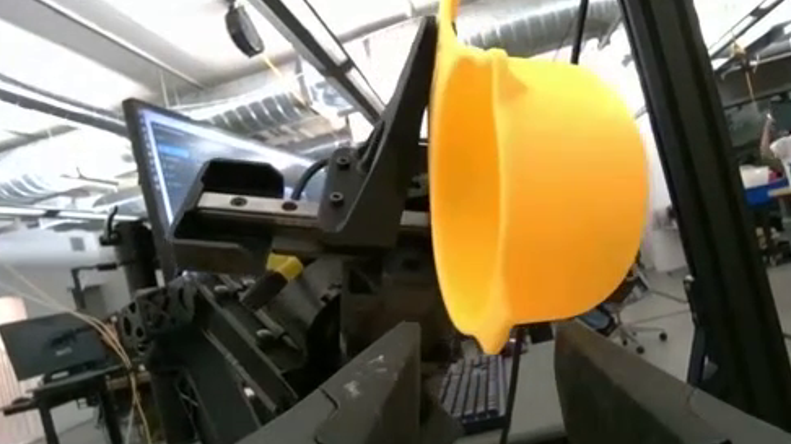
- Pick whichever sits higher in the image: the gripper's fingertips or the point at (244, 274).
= the point at (244, 274)
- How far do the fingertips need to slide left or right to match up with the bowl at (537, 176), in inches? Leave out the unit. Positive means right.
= 0.5
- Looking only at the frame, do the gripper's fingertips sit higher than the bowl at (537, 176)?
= no
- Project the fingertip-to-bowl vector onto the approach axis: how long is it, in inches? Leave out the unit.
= 0.8
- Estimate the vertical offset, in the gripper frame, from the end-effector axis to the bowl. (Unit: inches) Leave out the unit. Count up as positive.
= 1.3
